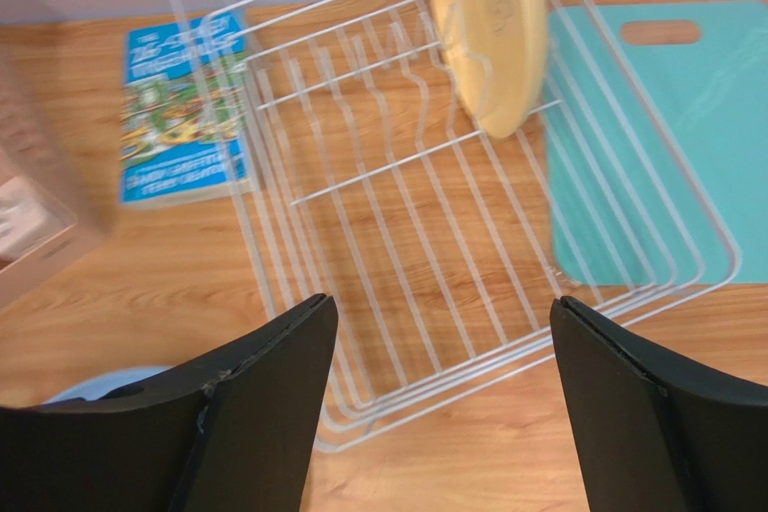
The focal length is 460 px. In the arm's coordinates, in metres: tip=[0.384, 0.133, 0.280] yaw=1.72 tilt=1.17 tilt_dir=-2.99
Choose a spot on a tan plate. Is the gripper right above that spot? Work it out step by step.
Tan plate: at (493, 30)
Spot straight below the gripper: (452, 358)
Offset right in the image ~ 0.037 m
Offset up in the image ~ 0.241 m
Image right, in the arm's axes = (cos(yaw), sin(yaw)) = (cos(1.72), sin(1.72)) = (-0.149, 0.989)
Image up, in the arm's axes = (-sin(yaw), cos(yaw)) = (-0.989, -0.149)
Move = offset right * image right + offset up * image up = 0.037 * (-0.149, 0.989) + 0.241 * (-0.989, -0.149) = (-0.244, 0.001) m
Target = tip + move = (0.384, 0.133) + (-0.244, 0.001) = (0.140, 0.134) m
Length of the move = sqrt((-0.244)**2 + 0.001**2) = 0.244 m
Lined up (within 0.02 m)? 0.244 >= 0.02, so no
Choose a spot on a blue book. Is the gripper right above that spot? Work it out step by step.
Blue book: at (173, 162)
Spot straight below the gripper: (452, 358)
Offset right in the image ~ -0.264 m
Offset up in the image ~ 0.185 m
Image right, in the arm's axes = (cos(yaw), sin(yaw)) = (cos(1.72), sin(1.72)) = (-0.149, 0.989)
Image up, in the arm's axes = (-sin(yaw), cos(yaw)) = (-0.989, -0.149)
Move = offset right * image right + offset up * image up = -0.264 * (-0.149, 0.989) + 0.185 * (-0.989, -0.149) = (-0.144, -0.289) m
Target = tip + move = (0.384, 0.133) + (-0.144, -0.289) = (0.240, -0.156) m
Length of the move = sqrt((-0.144)**2 + (-0.289)**2) = 0.323 m
Lined up (within 0.02 m)? 0.323 >= 0.02, so no
